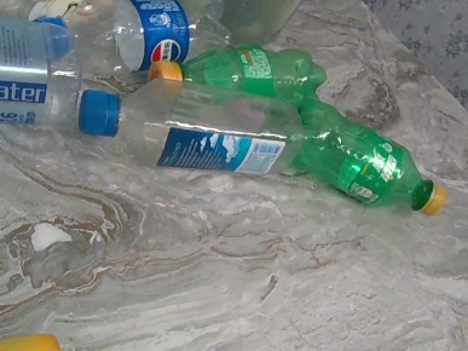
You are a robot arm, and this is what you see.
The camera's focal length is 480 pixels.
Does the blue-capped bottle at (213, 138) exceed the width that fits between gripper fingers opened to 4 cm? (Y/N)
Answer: Y
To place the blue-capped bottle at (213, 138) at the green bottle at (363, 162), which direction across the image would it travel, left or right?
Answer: right
